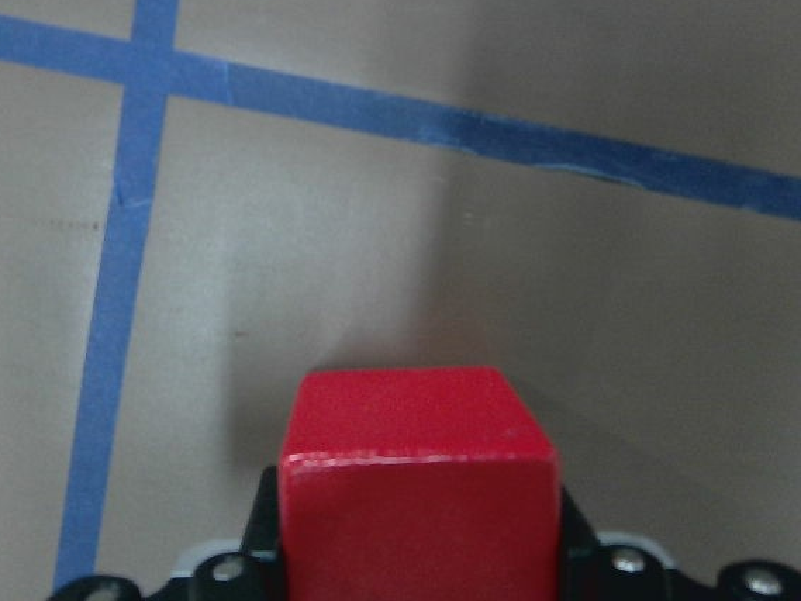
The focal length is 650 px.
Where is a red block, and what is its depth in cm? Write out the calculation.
Position in the image: (421, 473)
Opposite edges: (279, 484), (559, 484)
Apparent span = 559 - 279 = 280 px
Physical span ~ 4.8 cm
Depth = focal length * physical span / apparent span = 650 * 4.8 / 280 = 11.1 cm
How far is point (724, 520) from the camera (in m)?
0.171
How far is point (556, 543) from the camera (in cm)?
11.2
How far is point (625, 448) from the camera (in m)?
0.168
